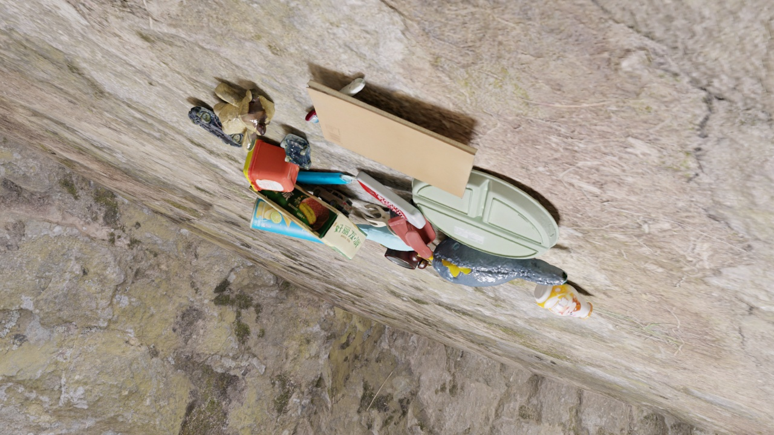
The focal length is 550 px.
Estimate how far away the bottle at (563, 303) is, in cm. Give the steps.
Edges: (534, 296), (592, 305)
Real size ≈ 11.1 cm
Size in pixels = √((592 − 534)² + (305 − 296)²) = 59 px
Depth = focal length × real size ÷ size in pixels = 550 × 11.1 ÷ 59 = 103.5 cm
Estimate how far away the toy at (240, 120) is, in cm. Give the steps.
Edges: (214, 90), (271, 119)
Real size ≈ 9.6 cm
Size in pixels = √((271 − 214)² + (119 − 90)²) = 64 px
Depth = focal length × real size ÷ size in pixels = 550 × 9.6 ÷ 64 = 82.5 cm
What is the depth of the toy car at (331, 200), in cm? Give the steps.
Edges: (315, 186), (352, 210)
Real size ≈ 8.5 cm
Size in pixels = √((352 − 315)² + (210 − 186)²) = 44 px
Depth = focal length × real size ÷ size in pixels = 550 × 8.5 ÷ 44 = 106.2 cm
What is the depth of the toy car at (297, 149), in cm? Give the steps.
Edges: (287, 134), (308, 169)
Real size ≈ 6.6 cm
Size in pixels = √((308 − 287)² + (169 − 134)²) = 41 px
Depth = focal length × real size ÷ size in pixels = 550 × 6.6 ÷ 41 = 88.5 cm
